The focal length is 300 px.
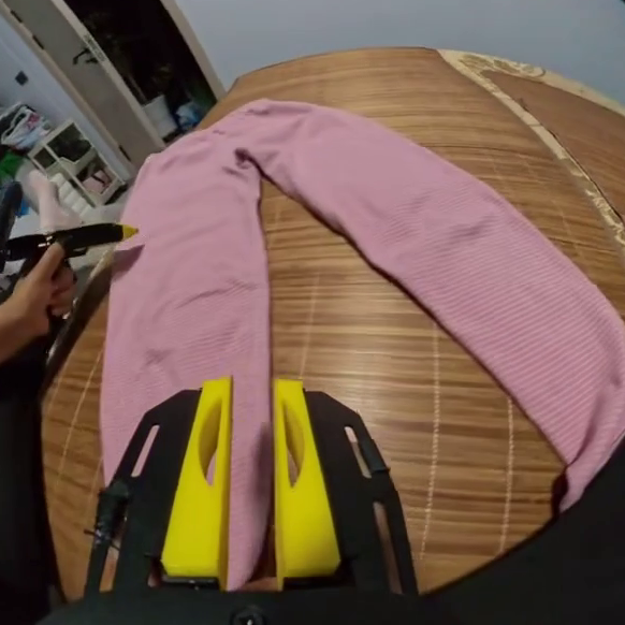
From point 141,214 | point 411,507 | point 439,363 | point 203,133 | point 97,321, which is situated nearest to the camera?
point 411,507

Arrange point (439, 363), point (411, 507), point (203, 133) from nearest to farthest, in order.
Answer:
1. point (411, 507)
2. point (439, 363)
3. point (203, 133)

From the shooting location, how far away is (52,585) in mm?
154

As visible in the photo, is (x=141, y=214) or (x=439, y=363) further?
(x=141, y=214)

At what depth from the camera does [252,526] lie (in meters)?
0.183

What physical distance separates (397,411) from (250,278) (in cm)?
21.4

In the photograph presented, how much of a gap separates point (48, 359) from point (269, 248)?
1.272 ft

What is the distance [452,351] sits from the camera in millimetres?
253

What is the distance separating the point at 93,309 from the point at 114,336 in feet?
0.339

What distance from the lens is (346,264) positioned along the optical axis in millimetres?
333

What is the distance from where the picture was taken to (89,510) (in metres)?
0.208

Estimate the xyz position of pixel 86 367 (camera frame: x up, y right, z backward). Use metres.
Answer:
(-0.059, -0.300, -0.321)

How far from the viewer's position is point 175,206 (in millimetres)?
483

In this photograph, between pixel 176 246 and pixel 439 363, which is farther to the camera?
pixel 176 246

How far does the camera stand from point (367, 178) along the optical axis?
1.380 ft

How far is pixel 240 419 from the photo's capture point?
242mm

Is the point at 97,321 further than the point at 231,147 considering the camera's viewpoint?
No

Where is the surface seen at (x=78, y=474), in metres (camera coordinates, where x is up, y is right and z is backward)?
(-0.172, -0.266, -0.235)

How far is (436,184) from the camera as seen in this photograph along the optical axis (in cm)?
39.3

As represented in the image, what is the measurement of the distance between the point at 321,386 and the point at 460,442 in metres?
0.125

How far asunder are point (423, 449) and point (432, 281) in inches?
6.40

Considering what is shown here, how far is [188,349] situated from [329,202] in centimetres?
25.7

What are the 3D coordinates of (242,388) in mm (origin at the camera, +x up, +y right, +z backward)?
(-67, -64, -260)
